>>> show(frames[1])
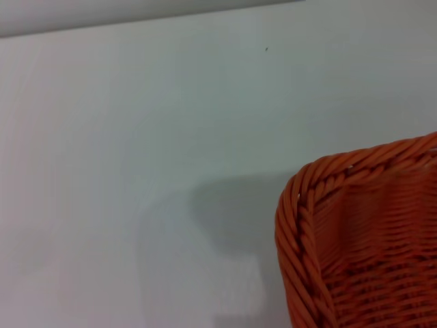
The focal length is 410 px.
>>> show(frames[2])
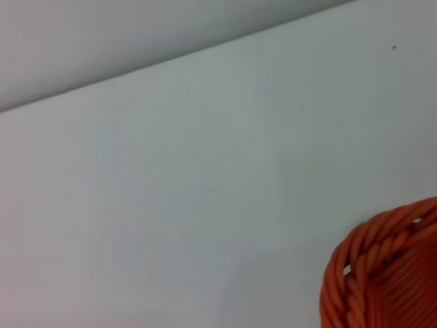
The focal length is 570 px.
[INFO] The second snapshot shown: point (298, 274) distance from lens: 0.283 m
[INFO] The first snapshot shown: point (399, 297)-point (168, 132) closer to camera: point (399, 297)
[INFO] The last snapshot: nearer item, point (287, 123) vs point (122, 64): point (287, 123)
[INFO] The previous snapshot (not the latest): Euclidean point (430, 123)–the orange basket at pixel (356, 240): 0.109 m
